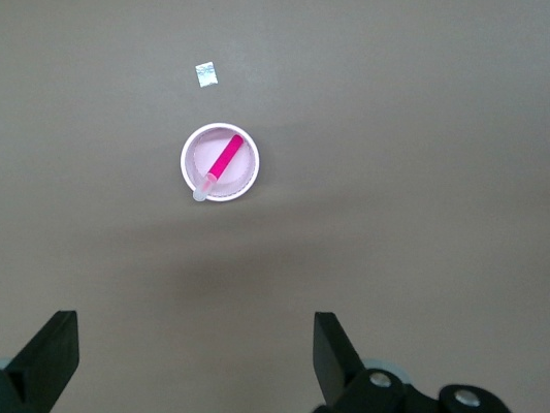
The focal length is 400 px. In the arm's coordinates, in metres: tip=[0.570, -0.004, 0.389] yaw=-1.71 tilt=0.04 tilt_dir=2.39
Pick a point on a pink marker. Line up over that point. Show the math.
Pink marker: at (204, 188)
Going straight down, the gripper lands at: (222, 182)
Offset right in the image: about -0.018 m
Offset up in the image: about 0.001 m
Image right, in the arm's axes = (cos(yaw), sin(yaw)) = (cos(-1.71), sin(-1.71)) = (-0.139, -0.990)
Image up, in the arm's axes = (-sin(yaw), cos(yaw)) = (0.990, -0.139)
Move = offset right * image right + offset up * image up = -0.018 * (-0.139, -0.990) + 0.001 * (0.990, -0.139) = (0.003, 0.018) m
Target = tip + move = (0.570, -0.004) + (0.003, 0.018) = (0.573, 0.014) m
Distance to move = sqrt(0.003^2 + 0.018^2) = 0.018 m
Lined up to begin with (within 0.02 m)? 0.018 < 0.02, so yes
